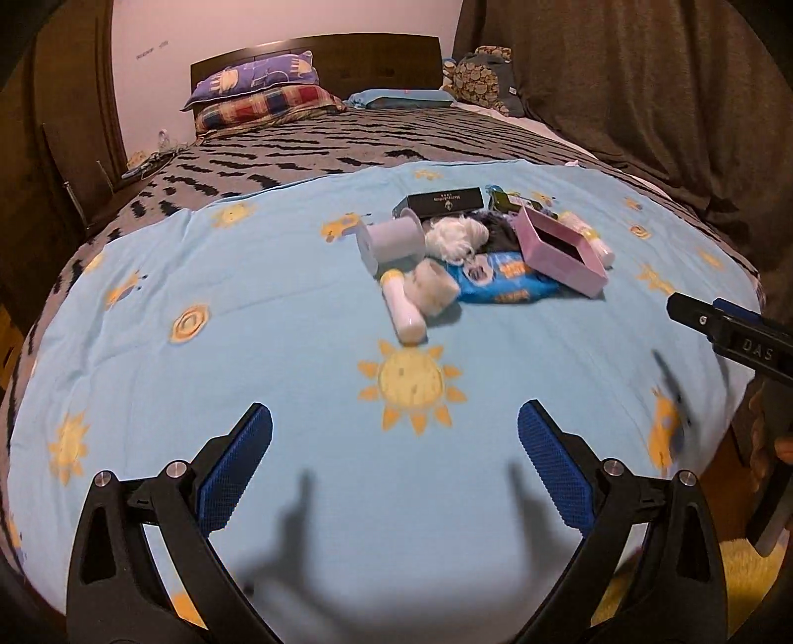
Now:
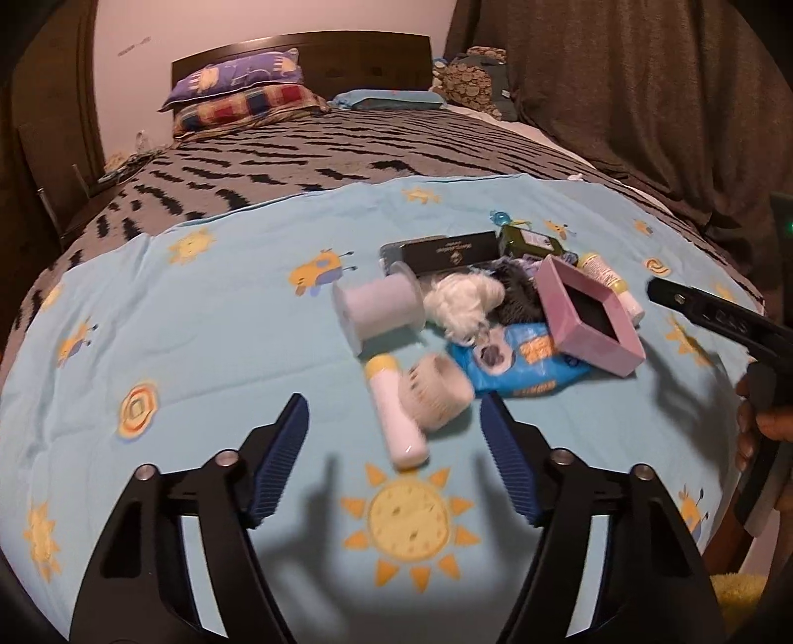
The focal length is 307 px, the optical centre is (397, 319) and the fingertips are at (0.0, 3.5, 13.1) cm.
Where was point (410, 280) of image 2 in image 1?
[414, 220]
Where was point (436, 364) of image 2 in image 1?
[431, 266]
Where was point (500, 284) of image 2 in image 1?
[485, 227]
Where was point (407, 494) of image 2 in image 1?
[409, 359]
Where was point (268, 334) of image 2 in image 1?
[304, 265]
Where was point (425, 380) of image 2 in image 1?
[422, 274]
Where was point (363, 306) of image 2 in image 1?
[379, 234]
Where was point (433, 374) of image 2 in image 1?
[428, 270]
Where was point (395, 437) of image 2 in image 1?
[400, 316]
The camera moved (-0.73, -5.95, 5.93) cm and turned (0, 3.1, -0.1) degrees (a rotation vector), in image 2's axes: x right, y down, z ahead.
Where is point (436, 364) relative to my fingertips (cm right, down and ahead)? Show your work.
Match in image 1: (431, 266)
Lens distortion: small
With the camera's turn undone = (431, 266) rotated by (0, -3.1, 0.1) degrees = (414, 266)
Parallax in y = 266 - 364 = -98 px
Pixels from centre = 266 - 319 = -53 px
Depth = (focal length × move down - pixels from centre × move ahead) / parallax = (307 × (-5.95) - (-53) × 5.93) / (-98) = (-1826.65 - (-314.29)) / (-98) = -1512.36 / (-98) = 15.4 cm
Right of the camera = (x - centre x) × depth / focal length = (436 - 397) × 15.4 / 307 = 2.0 cm
Down from the camera = (y - centre y) × depth / focal length = (364 - 319) × 15.4 / 307 = 2.3 cm
From the fingertips = (right, down, depth) - fingertips = (2.0, 2.3, 15.4) - (0.0, 3.5, 13.1) = (2.0, -1.2, 2.3) cm
Between the fingers? no
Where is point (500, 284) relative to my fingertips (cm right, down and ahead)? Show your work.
Match in image 1: (485, 227)
Lens distortion: too large to triangulate
Depth ≈ 20.6 cm
Right of the camera ≈ 7.3 cm
Down from the camera ≈ -2.5 cm
From the fingertips = (right, down, depth) - fingertips = (7.3, -2.5, 20.6) - (0.0, 3.5, 13.1) = (7.3, -6.0, 7.5) cm
Between the fingers? no
